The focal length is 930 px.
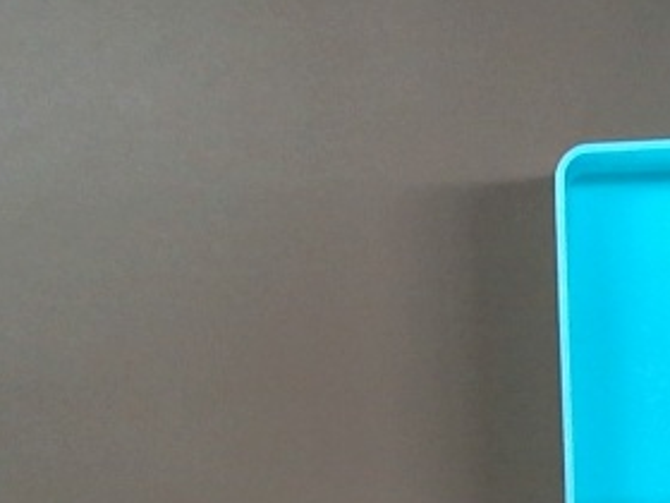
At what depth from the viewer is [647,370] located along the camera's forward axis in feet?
1.634

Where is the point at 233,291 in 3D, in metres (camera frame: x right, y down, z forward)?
(-0.056, 0.023, 0.542)

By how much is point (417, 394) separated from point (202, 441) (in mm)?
130

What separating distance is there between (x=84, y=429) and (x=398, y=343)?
0.634ft

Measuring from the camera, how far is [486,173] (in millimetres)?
512

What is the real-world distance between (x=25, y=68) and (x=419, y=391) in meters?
0.280

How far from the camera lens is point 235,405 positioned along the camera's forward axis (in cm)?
54.6

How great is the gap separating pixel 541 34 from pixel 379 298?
168 mm

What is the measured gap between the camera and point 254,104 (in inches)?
21.01

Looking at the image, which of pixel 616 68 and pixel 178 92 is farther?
pixel 178 92

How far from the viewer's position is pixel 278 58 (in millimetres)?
530

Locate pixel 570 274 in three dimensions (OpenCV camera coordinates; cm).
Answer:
(13.0, 1.2, 50.2)

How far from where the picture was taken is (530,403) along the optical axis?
51.4 centimetres

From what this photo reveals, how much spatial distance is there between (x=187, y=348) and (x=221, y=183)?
9.6 centimetres

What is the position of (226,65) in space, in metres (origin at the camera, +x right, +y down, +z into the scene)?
(-0.057, -0.099, 0.535)

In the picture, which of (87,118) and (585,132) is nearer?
(585,132)

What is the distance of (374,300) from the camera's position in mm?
527

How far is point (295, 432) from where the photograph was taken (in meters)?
0.541

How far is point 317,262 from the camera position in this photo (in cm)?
53.2

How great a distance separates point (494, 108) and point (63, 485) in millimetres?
334

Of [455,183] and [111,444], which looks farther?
[111,444]
